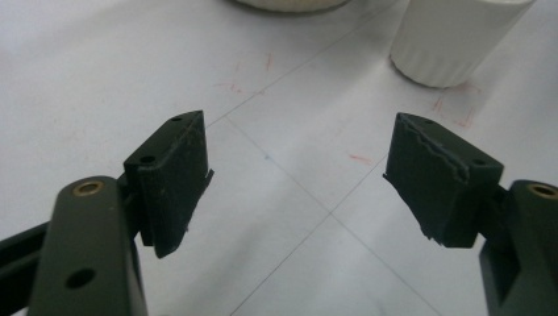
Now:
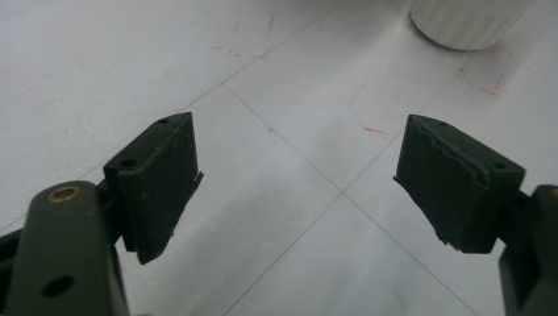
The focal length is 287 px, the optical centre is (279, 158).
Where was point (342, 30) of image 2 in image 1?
[331, 70]
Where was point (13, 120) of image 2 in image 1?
[41, 148]
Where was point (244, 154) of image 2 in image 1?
[243, 179]
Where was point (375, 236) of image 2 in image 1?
[359, 252]
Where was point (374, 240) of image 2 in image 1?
[358, 255]
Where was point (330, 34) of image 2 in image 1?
[321, 73]
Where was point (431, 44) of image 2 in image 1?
[409, 81]
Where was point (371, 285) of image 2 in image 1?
[355, 295]
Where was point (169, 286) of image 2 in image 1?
[175, 296]
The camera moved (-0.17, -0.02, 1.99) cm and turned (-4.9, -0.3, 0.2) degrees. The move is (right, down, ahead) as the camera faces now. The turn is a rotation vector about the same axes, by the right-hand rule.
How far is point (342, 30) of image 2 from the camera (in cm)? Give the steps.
In image 1: (331, 70)
Lens distortion: small
Without the rotation = (331, 70) rotated by (4.9, 0.3, -0.2) degrees = (334, 42)
Disparity in y = 42 − 30 = 12 px
Pixels from centre = 42 − 158 = -116 px
Depth = (focal length × move down − pixels from centre × move ahead) ÷ disparity = (287 × (-0.02) − (-116) × 1.99) ÷ 12 = (-5.74 − (-230.84)) ÷ 12 = 225.1 ÷ 12 = 18.8 cm
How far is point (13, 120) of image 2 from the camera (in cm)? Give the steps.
In image 1: (41, 148)
Lens distortion: small
Without the rotation = (41, 148) rotated by (4.9, 0.3, -0.2) degrees = (42, 124)
Disparity in x = 42 − 13 = 29 px
Pixels from centre = 42 − 279 = -237 px
Depth = (focal length × move right − pixels from centre × move ahead) ÷ disparity = (287 × (-0.17) − (-237) × 1.99) ÷ 29 = (-48.79 − (-471.63)) ÷ 29 = 422.84 ÷ 29 = 14.6 cm
